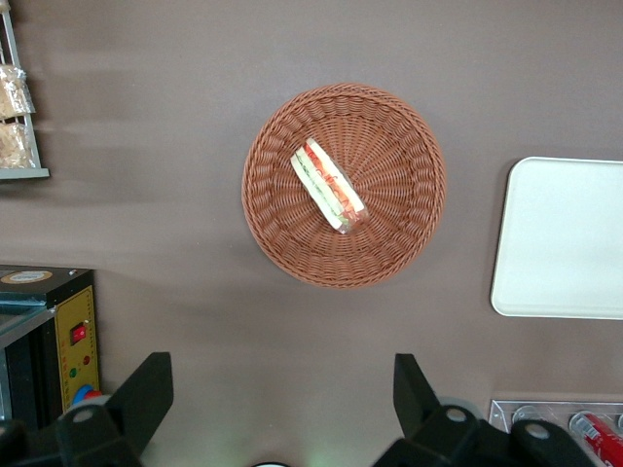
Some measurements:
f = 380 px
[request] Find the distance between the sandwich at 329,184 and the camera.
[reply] about 50.1 cm
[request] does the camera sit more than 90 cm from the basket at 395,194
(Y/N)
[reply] N
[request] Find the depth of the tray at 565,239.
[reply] about 62.0 cm
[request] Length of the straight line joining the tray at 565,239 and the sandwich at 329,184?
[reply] about 41.9 cm
